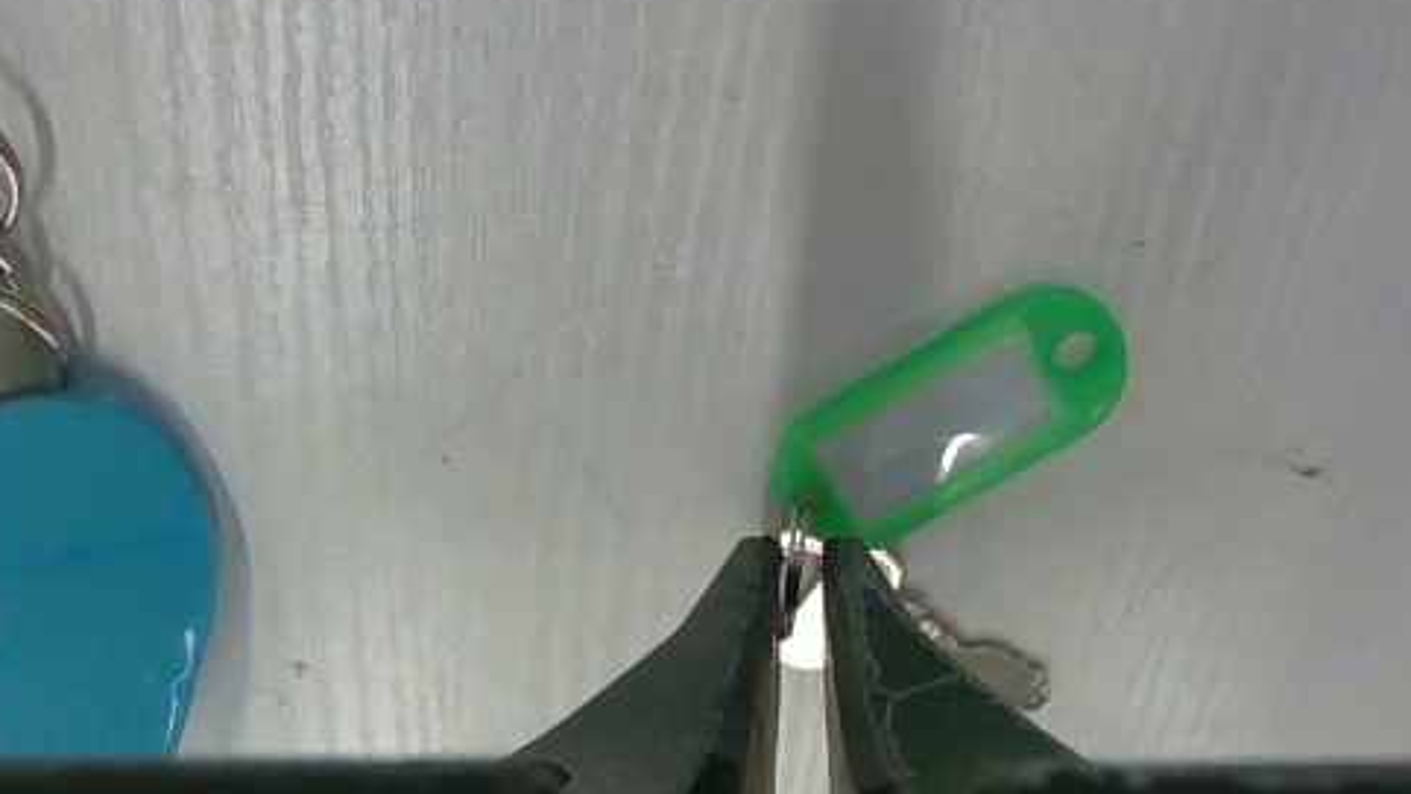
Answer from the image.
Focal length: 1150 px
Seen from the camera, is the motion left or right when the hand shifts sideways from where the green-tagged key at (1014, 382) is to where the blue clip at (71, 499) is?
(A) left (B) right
A
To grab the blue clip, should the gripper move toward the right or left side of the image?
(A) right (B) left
B
